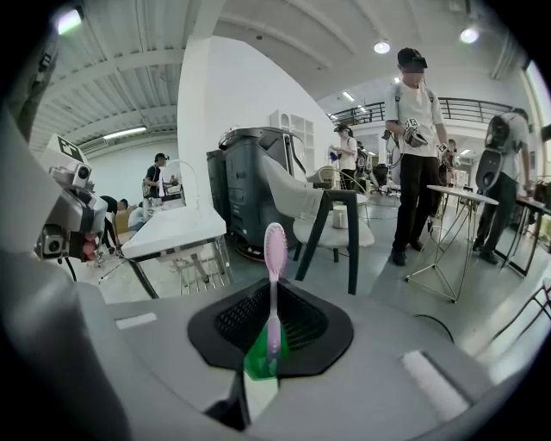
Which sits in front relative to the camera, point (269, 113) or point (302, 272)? Point (302, 272)
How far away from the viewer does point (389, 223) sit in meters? Approximately 1.57 m
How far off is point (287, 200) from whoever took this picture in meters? Approximately 0.50 m
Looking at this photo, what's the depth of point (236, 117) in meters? Approximately 1.73 m
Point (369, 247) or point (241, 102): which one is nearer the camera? Point (369, 247)
